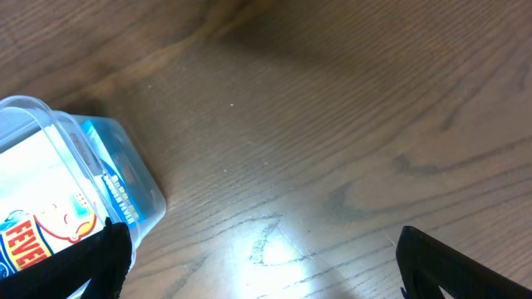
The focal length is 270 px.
### how far is the container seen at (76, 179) off the gripper centerline, left or right?
A) 13.5 cm to the left
B) 13.5 cm to the right
A) 13.5 cm to the left

### What's the approach distance from the fingertips to the container?
A) 3.4 cm
B) 5.6 cm
C) 9.3 cm
D) 15.5 cm
C) 9.3 cm

